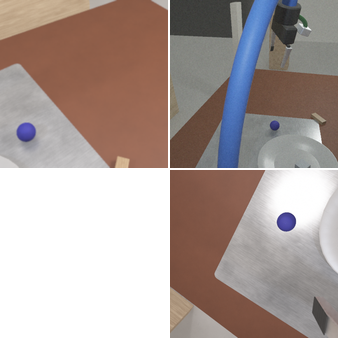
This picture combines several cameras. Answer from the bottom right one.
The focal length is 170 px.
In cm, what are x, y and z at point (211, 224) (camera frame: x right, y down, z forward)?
(-10.9, -7.7, 44.5)

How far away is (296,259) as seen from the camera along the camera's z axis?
0.41 meters

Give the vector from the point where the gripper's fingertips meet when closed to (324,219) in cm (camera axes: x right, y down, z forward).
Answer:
(15.1, -10.0, 24.0)

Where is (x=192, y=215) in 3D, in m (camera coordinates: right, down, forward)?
(-0.159, -0.100, 0.451)

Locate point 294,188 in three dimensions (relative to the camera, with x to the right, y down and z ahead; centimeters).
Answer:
(8.4, -13.7, 36.3)

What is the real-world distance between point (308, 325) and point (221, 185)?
418 mm

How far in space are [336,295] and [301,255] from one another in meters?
0.13

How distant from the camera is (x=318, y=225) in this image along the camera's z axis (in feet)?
1.23

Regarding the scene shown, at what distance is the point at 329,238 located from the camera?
364 mm

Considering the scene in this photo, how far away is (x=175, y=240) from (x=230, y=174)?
0.802ft

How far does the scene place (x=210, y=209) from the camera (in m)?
0.43

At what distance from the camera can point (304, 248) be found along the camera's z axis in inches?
15.81

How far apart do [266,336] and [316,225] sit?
357 millimetres

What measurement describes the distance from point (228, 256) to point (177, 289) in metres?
0.23

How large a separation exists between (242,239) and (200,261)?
147 millimetres

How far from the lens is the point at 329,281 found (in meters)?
0.41

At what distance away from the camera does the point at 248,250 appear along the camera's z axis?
1.449 feet

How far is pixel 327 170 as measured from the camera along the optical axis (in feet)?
1.11

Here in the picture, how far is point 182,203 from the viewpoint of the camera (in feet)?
1.47
